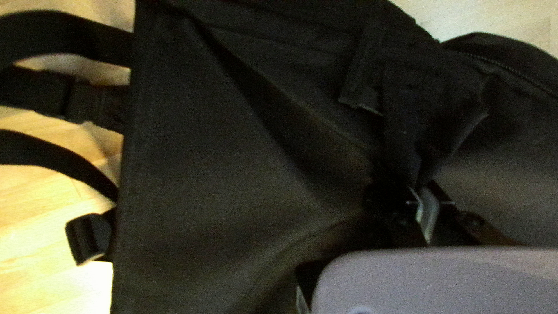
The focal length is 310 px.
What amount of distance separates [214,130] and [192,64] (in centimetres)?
4.3

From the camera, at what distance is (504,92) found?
0.635 ft

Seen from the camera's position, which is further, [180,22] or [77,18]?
[77,18]

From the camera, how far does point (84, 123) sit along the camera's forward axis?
24.3cm

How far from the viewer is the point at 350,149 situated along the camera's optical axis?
7.68 inches

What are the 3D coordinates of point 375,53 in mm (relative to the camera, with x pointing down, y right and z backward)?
(-67, 60, -186)

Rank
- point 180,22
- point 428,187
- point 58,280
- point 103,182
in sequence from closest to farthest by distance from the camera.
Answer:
point 428,187, point 180,22, point 103,182, point 58,280

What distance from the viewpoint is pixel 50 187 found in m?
0.252

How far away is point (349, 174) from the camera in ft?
0.645

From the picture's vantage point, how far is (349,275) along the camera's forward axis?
0.075m

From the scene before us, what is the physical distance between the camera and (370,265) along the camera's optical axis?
3.03 inches

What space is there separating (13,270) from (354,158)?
1.000 ft

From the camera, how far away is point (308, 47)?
18.7 cm

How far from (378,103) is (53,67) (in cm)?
23.5

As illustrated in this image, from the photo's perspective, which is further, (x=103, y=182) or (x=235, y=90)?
(x=103, y=182)

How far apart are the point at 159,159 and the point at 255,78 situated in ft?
0.263

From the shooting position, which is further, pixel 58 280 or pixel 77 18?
pixel 58 280

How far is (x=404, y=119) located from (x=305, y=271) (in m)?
0.116

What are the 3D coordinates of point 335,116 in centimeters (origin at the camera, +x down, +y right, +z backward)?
(-2.9, 3.6, -18.8)

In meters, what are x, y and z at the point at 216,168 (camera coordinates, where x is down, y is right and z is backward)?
(0.003, -0.039, -0.199)

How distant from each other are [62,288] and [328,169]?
10.57 inches

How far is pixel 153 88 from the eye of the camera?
0.628 ft

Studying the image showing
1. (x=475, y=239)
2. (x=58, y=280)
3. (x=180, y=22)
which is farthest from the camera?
(x=58, y=280)
